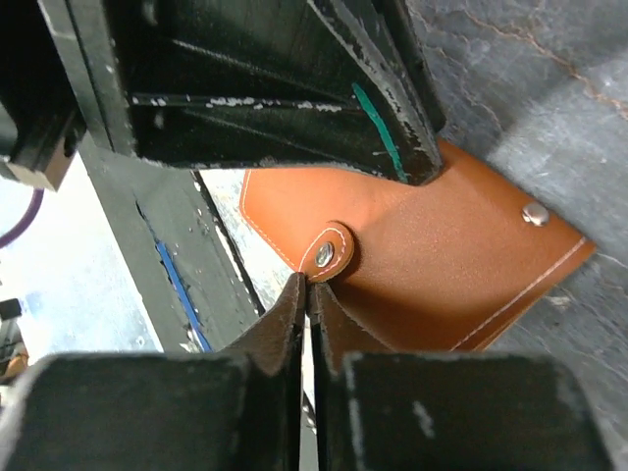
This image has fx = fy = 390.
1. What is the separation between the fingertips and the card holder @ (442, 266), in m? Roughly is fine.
0.05 m
